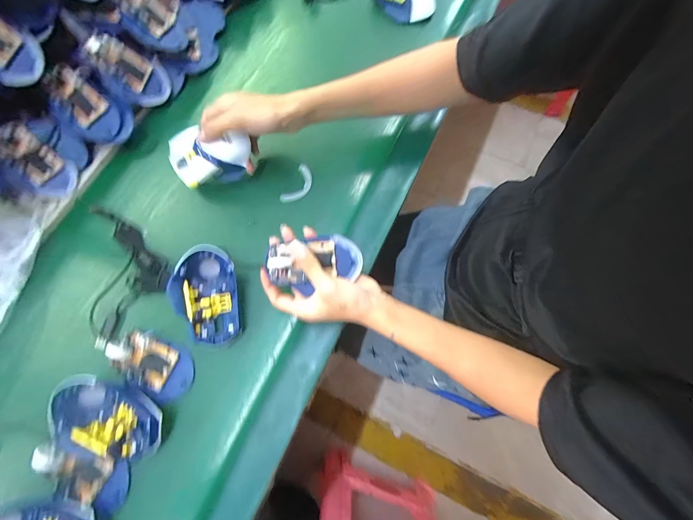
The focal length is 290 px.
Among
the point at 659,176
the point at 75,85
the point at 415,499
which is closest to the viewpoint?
the point at 659,176

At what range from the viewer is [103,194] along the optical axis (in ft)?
1.45

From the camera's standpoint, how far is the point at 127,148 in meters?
0.45

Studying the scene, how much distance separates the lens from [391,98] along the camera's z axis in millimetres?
386

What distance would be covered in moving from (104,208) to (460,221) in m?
0.55

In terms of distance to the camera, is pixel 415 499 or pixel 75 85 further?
pixel 415 499

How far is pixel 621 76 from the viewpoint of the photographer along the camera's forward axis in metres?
0.25

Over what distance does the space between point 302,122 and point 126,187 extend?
0.972 feet

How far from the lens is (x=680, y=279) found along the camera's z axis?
273 millimetres

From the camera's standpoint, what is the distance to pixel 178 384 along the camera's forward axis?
359 mm

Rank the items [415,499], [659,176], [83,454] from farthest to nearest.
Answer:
1. [415,499]
2. [83,454]
3. [659,176]

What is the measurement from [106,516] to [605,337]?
56.0 centimetres

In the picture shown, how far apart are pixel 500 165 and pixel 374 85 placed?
114.9cm

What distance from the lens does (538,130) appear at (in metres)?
1.22

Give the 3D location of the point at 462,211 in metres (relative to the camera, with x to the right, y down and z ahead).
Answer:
(0.194, -0.081, 0.486)

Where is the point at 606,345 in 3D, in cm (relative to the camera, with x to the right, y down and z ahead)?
(25.8, 8.4, 28.8)

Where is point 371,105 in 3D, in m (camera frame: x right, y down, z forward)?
(0.033, -0.204, 0.386)

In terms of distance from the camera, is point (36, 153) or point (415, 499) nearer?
point (36, 153)

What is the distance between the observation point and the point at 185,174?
1.345 ft

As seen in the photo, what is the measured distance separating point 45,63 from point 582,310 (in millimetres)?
717

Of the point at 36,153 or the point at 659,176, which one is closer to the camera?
the point at 659,176

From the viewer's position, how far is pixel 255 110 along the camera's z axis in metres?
0.35

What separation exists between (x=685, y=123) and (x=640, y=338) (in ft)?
0.65
